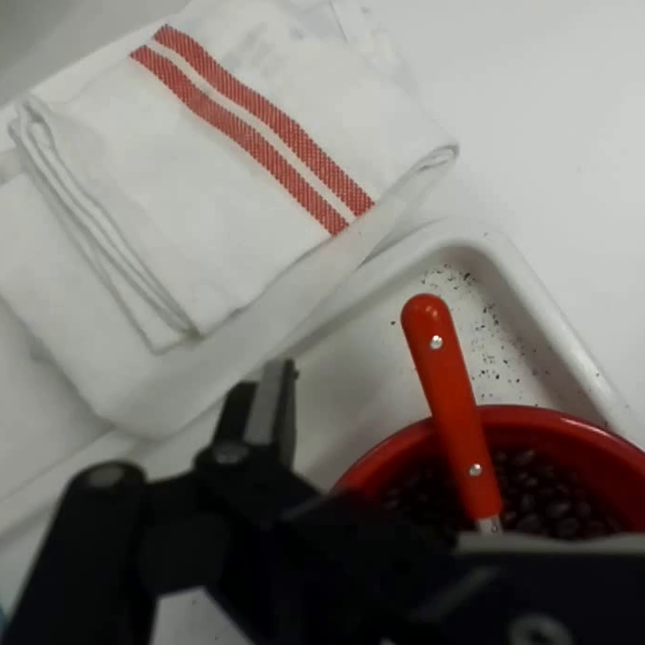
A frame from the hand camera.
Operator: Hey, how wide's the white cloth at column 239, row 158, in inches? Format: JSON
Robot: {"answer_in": 8.0}
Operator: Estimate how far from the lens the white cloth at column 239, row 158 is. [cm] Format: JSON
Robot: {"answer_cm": 29.4}
